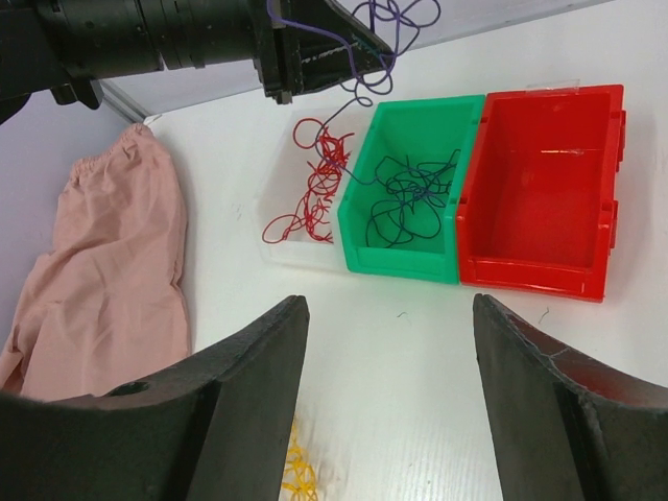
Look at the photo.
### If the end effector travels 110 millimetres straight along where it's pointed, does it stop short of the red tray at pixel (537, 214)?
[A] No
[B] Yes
[B]

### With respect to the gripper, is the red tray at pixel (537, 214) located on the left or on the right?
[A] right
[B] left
[A]

